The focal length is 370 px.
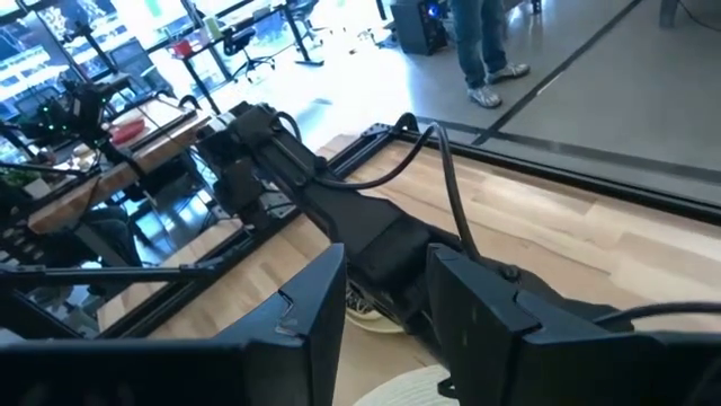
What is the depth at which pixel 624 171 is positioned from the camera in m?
1.64

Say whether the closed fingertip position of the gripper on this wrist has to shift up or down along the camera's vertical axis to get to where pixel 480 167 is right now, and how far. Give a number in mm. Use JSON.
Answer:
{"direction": "up", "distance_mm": 81}

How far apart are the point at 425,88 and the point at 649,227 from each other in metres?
2.72

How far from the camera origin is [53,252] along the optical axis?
1.49 m

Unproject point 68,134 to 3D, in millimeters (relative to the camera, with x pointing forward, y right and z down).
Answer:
(1429, -1142, -260)

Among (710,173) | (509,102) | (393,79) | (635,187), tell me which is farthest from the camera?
(393,79)

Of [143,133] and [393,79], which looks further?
[393,79]

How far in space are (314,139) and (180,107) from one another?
4.420 feet

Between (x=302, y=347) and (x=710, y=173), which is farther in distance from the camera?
(x=710, y=173)

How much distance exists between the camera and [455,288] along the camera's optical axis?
8.3cm

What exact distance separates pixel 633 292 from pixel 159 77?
443.9 centimetres

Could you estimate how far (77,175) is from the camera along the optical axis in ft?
4.95

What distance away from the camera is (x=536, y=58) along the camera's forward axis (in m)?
2.73

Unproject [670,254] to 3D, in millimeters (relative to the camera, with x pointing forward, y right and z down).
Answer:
(434, 373, 64)

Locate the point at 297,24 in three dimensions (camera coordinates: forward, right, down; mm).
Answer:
(4556, -755, -2201)

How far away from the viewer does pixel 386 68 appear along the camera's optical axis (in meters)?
3.64

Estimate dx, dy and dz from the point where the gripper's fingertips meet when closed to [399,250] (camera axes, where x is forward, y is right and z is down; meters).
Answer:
(0.178, 0.021, 0.020)

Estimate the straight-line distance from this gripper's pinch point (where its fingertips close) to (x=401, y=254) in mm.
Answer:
179

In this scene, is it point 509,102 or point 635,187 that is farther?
point 509,102

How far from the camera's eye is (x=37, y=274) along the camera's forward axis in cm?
52.9

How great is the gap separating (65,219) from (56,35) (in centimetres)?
270.4

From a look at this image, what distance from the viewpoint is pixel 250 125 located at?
35.9cm

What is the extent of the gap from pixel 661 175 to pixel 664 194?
1404 millimetres

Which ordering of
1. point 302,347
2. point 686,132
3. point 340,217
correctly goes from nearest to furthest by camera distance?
point 302,347 < point 340,217 < point 686,132

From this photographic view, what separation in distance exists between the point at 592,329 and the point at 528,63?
3.08m

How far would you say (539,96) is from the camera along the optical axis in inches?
92.23

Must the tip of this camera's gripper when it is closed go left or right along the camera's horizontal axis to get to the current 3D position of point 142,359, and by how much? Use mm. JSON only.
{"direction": "left", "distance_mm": 30}
